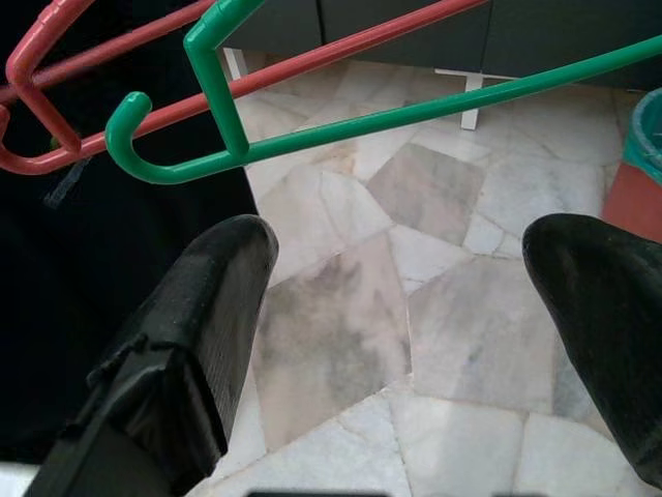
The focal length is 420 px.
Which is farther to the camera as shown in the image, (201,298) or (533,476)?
(533,476)

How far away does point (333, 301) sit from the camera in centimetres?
86.9

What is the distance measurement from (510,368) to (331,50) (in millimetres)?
712

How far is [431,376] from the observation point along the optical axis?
750 millimetres

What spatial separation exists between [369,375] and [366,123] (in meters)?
0.70

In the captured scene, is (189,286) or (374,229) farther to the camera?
(374,229)

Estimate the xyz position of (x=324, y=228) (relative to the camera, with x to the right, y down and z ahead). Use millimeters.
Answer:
(-18, -35, 988)

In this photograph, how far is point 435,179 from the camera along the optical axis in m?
1.03

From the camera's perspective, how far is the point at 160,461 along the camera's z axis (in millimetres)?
66

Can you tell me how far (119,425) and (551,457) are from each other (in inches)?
30.06

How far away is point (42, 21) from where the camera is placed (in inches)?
6.03

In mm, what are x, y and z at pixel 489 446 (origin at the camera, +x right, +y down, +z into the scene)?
(255, 328, 670)

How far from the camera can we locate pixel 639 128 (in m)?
0.67

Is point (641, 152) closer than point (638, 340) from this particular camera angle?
No

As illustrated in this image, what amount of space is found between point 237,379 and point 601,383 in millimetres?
67

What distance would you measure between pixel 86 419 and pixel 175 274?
0.02m

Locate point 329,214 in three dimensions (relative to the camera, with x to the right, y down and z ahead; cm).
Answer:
(-0.6, -6.9, 101.0)

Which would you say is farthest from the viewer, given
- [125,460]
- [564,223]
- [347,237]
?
[347,237]

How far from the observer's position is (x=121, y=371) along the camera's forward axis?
0.206ft

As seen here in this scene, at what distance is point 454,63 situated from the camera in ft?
3.00

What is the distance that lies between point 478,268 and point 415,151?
0.38 m

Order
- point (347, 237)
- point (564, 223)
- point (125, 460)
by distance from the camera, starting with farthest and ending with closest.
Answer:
point (347, 237) > point (564, 223) > point (125, 460)

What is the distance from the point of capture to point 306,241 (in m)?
0.97
